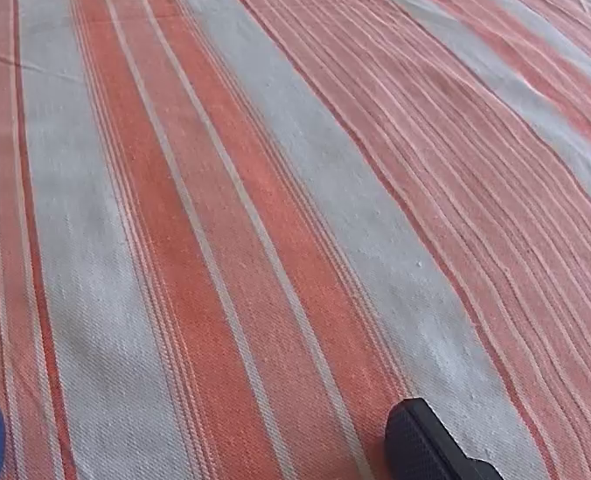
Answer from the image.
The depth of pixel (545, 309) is 6 in.
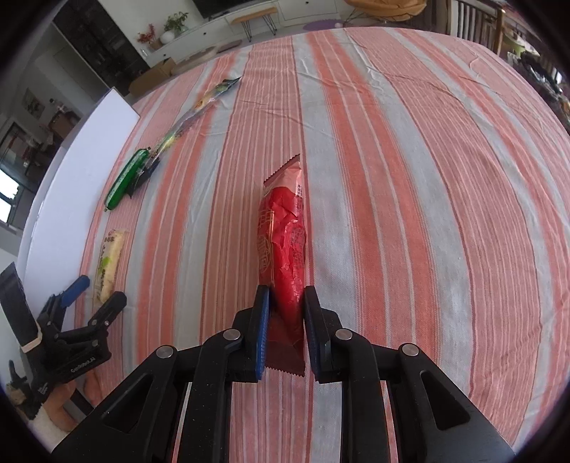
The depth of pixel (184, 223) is 7 in.
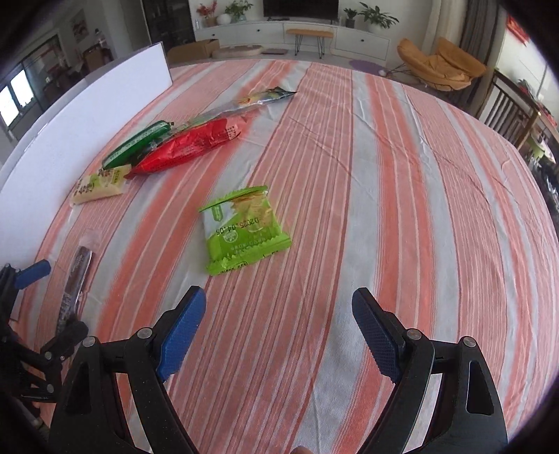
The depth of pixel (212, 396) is 4 in.
